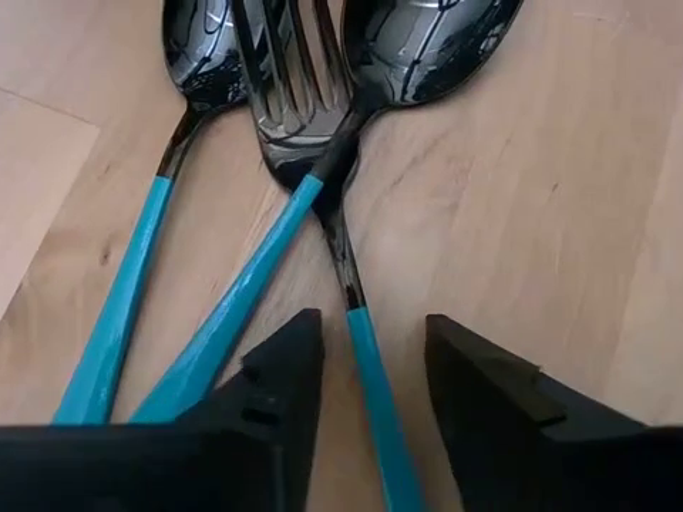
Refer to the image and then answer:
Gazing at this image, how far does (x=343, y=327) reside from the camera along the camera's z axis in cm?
9.8

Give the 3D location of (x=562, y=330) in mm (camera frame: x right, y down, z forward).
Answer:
(48, 16, 101)

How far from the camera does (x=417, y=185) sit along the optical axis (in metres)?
0.10

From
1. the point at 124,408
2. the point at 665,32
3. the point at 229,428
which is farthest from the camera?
the point at 665,32

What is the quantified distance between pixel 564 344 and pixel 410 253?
39 mm

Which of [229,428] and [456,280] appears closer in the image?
[229,428]

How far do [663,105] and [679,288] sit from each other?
45mm

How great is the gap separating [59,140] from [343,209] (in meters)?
0.07

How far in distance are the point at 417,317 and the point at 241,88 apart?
0.07m

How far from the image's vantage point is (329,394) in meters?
0.10

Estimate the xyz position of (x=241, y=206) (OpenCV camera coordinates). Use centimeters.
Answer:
(-2.2, -1.1, 10.3)

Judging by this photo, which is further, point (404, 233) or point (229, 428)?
point (404, 233)

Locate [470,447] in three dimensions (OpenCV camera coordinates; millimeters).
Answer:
(22, 33, 79)

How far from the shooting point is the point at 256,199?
0.10 metres

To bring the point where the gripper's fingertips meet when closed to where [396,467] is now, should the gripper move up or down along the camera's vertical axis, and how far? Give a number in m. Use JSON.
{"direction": "down", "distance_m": 0.021}

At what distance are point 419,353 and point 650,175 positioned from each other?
70mm

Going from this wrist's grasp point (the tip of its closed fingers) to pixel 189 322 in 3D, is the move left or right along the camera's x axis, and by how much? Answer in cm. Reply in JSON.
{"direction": "left", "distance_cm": 4.2}

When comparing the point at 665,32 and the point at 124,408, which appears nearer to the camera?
the point at 124,408

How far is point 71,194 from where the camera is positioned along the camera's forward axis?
0.333ft

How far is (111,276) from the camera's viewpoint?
9.9cm

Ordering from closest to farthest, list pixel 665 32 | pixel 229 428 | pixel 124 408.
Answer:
pixel 229 428 → pixel 124 408 → pixel 665 32

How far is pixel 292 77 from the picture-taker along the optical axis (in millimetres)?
106

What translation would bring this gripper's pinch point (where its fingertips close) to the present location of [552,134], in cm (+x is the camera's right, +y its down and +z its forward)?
(4.1, -4.9, 0.1)

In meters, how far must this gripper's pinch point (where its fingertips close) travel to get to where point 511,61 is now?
0.07

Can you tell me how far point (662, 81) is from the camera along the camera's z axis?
0.11 meters

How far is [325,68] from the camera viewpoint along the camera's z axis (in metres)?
0.11

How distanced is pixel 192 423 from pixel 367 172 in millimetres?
65
